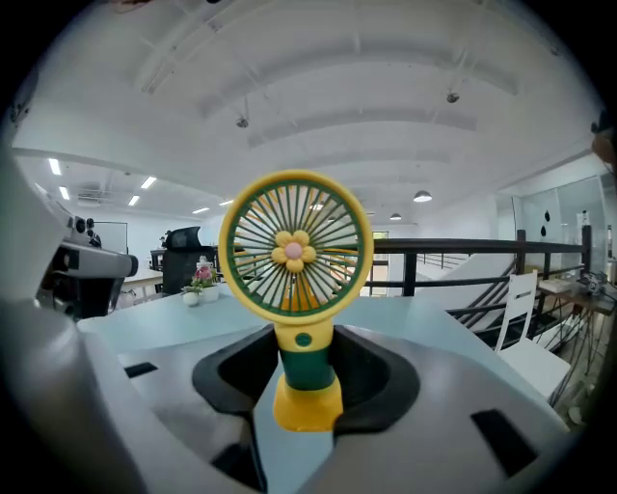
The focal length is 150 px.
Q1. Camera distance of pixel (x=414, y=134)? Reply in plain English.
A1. Close to 2.41 m.

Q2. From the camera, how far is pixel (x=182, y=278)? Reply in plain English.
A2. Around 0.83 m.

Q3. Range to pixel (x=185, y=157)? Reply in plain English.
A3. Approximately 2.23 m.

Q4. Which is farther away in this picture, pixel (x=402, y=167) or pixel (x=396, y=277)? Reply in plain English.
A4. Pixel (x=396, y=277) is farther.

